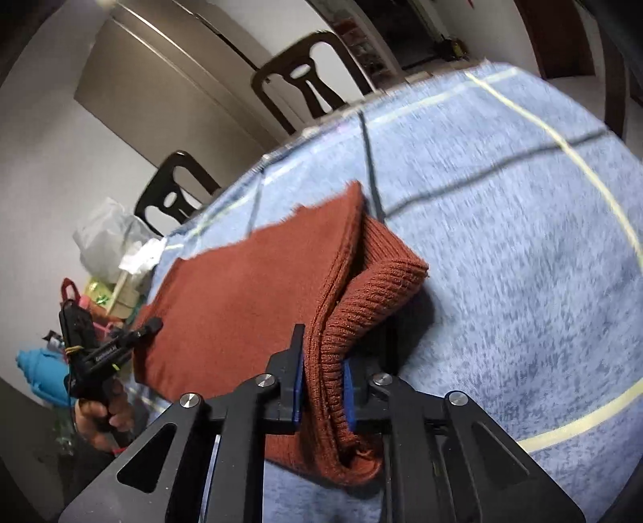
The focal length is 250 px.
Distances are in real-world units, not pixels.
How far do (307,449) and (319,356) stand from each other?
4.6 centimetres

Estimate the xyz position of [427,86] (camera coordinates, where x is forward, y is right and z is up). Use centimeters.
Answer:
(22.3, 13.5, 22.8)

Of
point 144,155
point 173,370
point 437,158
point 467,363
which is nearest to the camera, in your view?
point 467,363

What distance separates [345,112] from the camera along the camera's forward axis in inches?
11.72

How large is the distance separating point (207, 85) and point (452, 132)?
99.0cm

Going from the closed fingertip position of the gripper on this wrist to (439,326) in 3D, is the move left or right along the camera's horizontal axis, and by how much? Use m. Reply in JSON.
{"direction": "right", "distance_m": 0.057}

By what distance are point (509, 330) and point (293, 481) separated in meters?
0.141

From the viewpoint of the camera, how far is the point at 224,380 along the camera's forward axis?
165 millimetres

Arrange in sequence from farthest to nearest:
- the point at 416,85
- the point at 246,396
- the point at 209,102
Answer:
1. the point at 209,102
2. the point at 416,85
3. the point at 246,396

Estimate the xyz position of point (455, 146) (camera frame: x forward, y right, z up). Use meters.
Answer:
(0.157, 0.107, 0.098)

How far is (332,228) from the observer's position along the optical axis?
6.47 inches

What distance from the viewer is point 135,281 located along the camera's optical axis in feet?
1.740

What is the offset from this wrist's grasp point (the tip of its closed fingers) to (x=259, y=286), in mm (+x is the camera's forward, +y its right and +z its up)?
(61, -48, 24)

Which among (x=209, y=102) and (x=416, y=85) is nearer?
(x=416, y=85)

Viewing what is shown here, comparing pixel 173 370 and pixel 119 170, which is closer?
pixel 173 370

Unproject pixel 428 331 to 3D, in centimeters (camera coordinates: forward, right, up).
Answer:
(11.1, 5.3, -3.0)

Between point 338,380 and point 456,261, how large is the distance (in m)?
0.086

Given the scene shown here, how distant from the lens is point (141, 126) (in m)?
0.816

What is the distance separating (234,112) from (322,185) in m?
0.878

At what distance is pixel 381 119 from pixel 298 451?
0.308 meters

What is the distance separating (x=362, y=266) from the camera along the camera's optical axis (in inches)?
5.36

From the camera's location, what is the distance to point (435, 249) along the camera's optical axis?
0.130 meters

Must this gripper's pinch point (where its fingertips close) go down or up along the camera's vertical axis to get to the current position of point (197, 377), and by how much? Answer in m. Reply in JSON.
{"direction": "down", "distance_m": 0.058}

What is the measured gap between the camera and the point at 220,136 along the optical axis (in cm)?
91.2

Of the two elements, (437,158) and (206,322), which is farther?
(206,322)

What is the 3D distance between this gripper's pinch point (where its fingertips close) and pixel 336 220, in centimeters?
8.0

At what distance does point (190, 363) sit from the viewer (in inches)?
7.85
